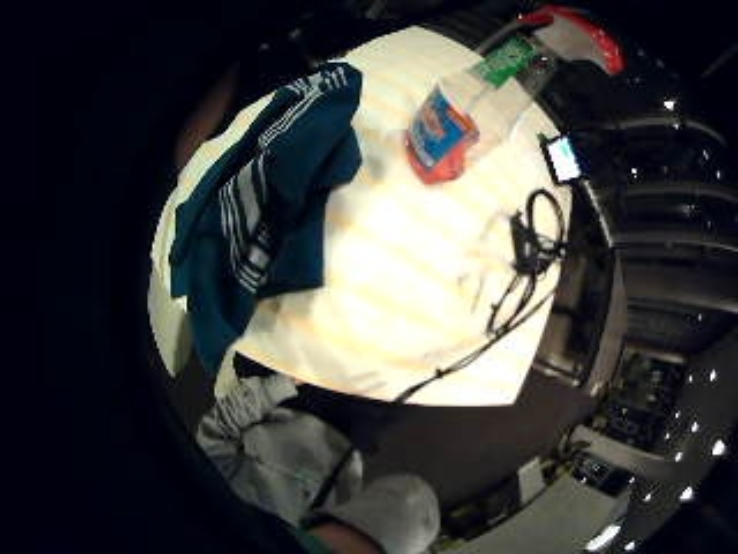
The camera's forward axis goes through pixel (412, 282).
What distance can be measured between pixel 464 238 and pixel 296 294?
249 mm

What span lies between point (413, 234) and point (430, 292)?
0.276 feet

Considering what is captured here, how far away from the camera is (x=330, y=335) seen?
21.1 centimetres

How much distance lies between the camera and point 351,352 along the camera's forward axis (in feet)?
0.73

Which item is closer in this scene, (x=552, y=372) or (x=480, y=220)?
(x=480, y=220)

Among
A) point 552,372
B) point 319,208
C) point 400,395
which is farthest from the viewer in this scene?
point 552,372

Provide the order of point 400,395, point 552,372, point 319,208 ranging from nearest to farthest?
point 319,208
point 400,395
point 552,372

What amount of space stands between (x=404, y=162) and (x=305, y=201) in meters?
0.15

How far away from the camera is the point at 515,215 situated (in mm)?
276

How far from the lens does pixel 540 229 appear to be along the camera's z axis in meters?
0.33

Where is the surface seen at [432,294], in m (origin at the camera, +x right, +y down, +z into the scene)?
(0.028, 0.016, 0.251)

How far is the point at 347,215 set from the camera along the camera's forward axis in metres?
0.20

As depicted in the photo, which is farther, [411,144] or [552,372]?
[552,372]

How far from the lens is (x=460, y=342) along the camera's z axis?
0.28 metres

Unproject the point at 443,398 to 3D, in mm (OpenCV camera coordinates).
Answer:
(57, 212, 282)

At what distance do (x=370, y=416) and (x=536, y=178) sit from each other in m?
0.81

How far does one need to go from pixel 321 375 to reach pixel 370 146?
1.088 ft

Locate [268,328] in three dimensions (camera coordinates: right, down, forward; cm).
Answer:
(-18.8, 6.0, 18.1)

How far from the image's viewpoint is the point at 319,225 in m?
0.18

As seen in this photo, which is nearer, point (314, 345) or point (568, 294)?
point (314, 345)

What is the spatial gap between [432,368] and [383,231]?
0.721 ft

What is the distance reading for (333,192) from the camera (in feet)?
0.64

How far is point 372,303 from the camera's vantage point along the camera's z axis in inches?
8.86
